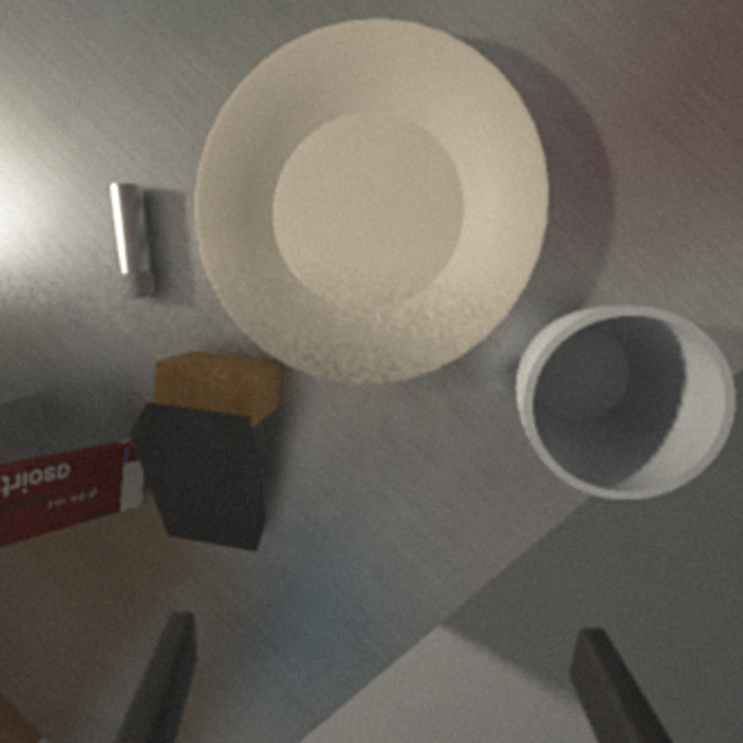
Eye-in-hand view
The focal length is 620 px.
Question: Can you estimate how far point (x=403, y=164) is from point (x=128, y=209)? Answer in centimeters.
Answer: 16.9 cm

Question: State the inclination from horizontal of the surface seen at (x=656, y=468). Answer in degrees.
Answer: 88 deg

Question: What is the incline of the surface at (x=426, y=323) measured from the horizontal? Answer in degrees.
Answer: 25 deg

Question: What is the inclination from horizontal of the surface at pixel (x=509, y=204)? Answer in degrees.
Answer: 27 deg

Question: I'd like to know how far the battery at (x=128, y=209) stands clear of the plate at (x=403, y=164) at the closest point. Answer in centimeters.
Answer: 3.9 cm

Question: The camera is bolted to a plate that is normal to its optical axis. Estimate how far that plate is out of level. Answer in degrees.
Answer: 10 deg

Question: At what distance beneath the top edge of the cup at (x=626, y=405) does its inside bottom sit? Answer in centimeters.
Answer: 9.2 cm

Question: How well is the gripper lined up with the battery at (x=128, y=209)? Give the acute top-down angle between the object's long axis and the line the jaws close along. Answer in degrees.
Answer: 84 deg

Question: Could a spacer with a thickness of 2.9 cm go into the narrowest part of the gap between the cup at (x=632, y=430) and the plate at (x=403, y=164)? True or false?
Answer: false

